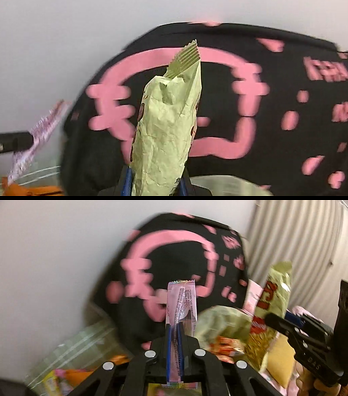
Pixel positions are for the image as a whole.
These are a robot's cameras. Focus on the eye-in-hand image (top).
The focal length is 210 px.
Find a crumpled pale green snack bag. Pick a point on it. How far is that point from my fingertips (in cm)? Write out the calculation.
Where the fingertips would meet: pixel (155, 178), depth ≈ 12.9 cm
Crumpled pale green snack bag: pixel (167, 144), depth ≈ 10.8 cm
Forward = object depth - fingertip depth = 10.8 - 12.9 = -2.1 cm
Right of the fingertips ≈ 0.6 cm
Down from the fingertips ≈ -2.4 cm
Distance = sqrt(forward^2 + right^2 + down^2) = sqrt((-2.1)^2 + 0.6^2 + (-2.4)^2) = 3.2 cm
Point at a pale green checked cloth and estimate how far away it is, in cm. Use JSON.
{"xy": [32, 177], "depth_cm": 40.2}
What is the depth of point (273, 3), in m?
0.40
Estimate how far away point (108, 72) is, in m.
0.34
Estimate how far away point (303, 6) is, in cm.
42.0
